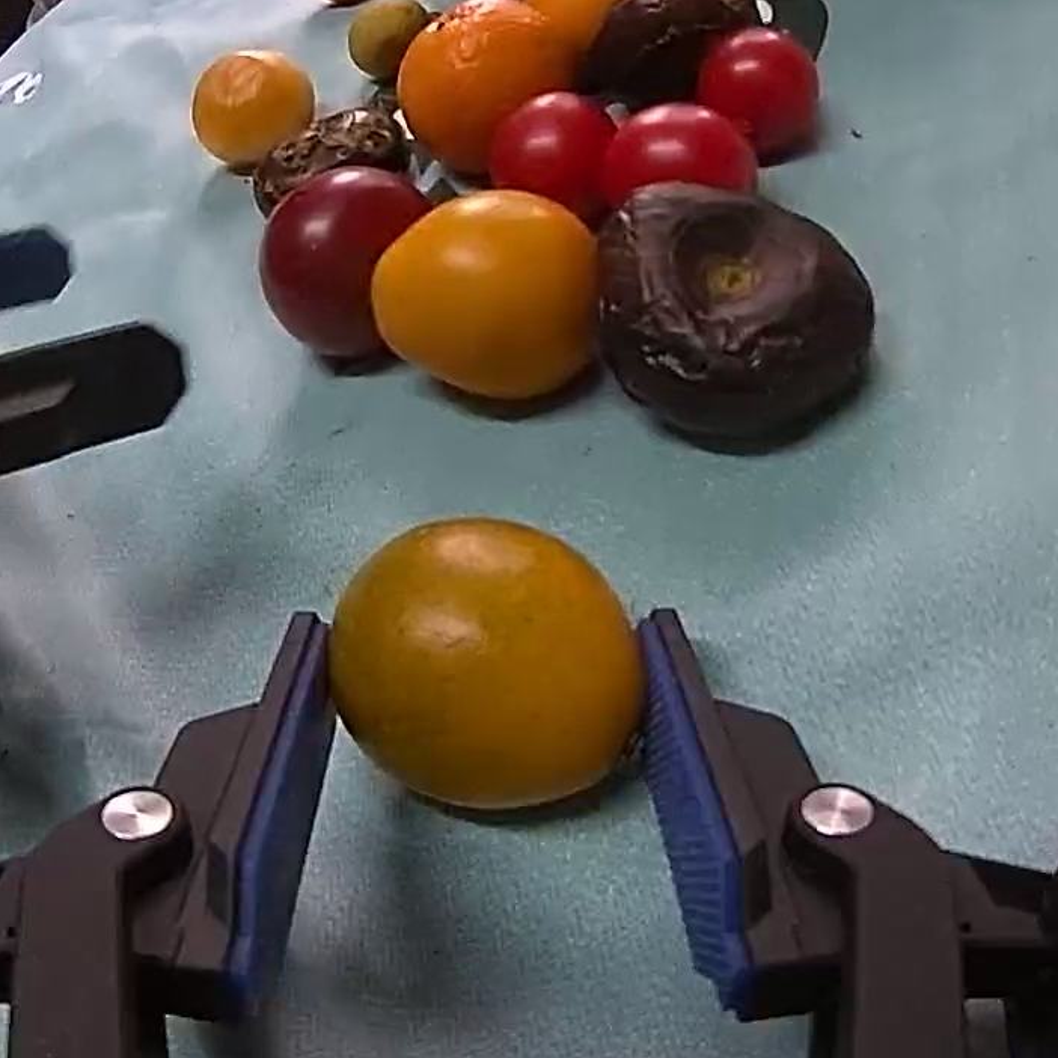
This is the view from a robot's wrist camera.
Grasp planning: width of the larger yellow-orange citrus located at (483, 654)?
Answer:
~0.038 m
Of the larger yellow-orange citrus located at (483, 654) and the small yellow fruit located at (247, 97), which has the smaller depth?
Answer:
the larger yellow-orange citrus
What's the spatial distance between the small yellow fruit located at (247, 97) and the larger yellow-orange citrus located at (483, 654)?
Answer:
~0.216 m
